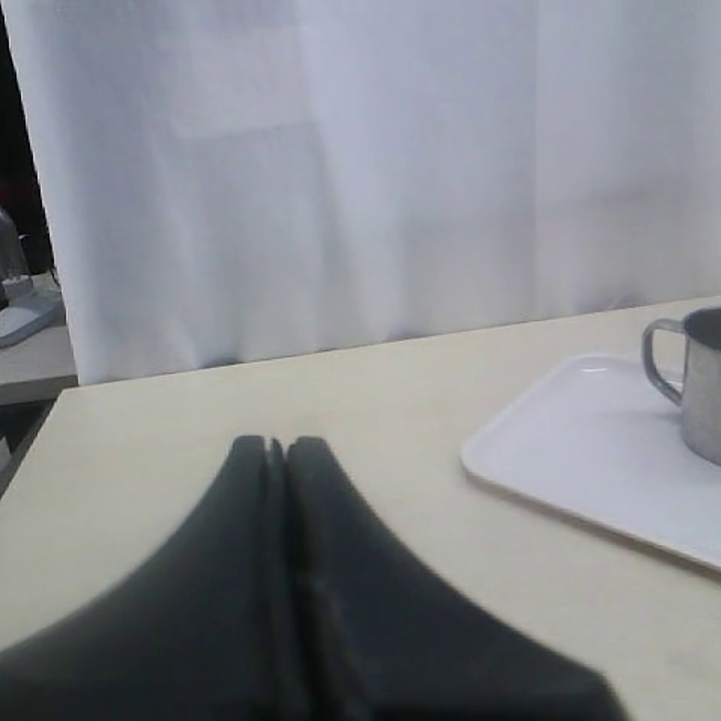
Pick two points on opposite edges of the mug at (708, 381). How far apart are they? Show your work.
True size ≈ 9.8 cm
Edges: (708, 308), (708, 458)
Apparent size = 458 − 308 = 150 px
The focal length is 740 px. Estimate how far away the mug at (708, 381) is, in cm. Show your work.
Depth = focal length × true size ÷ apparent size = 740 × 9.8 ÷ 150 = 48.3 cm
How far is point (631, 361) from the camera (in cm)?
60.2
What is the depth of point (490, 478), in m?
0.492
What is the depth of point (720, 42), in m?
0.608
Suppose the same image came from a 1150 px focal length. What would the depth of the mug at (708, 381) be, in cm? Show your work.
Depth = focal length × true size ÷ apparent size = 1150 × 9.8 ÷ 150 = 75.1 cm
